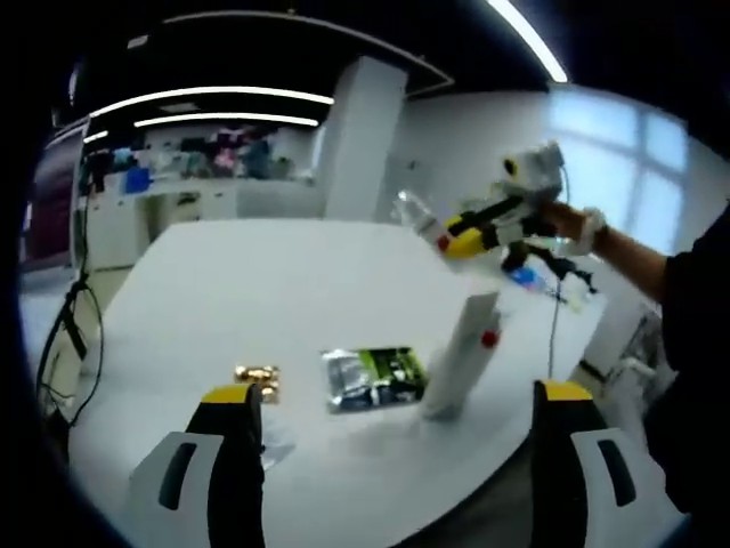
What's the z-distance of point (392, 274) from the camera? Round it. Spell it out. twenty-eight inches
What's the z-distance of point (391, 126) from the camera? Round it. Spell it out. ninety-seven inches
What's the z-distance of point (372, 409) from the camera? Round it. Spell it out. eleven inches
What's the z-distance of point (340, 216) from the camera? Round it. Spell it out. one hundred nine inches
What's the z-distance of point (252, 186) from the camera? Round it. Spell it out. forty-one inches
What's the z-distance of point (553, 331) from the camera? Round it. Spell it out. twenty-three inches
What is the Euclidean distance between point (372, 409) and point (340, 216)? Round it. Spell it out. one hundred seven inches
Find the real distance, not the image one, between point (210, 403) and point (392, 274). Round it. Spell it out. twenty-five inches
